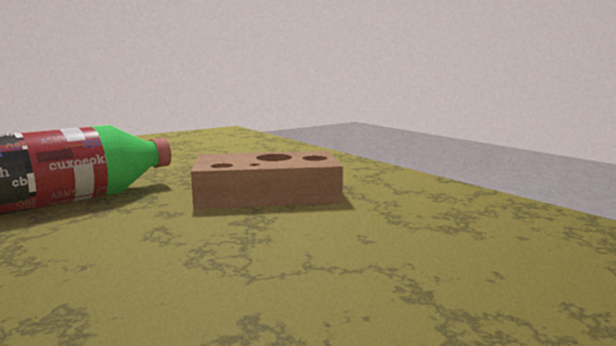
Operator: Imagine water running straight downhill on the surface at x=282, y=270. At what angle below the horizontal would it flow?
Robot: 0 degrees
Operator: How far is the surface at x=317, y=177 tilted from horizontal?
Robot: 90 degrees
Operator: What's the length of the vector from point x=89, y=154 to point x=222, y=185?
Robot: 12.0 cm
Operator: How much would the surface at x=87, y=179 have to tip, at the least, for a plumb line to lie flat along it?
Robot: 13 degrees
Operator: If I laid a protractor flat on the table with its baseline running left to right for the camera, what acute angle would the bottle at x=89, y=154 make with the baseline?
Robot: 41 degrees
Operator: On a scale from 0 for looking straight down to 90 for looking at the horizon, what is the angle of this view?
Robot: 76 degrees
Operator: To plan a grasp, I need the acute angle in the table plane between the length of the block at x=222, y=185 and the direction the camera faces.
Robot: 82 degrees
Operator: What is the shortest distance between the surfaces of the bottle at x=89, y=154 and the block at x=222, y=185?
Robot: 2.9 cm
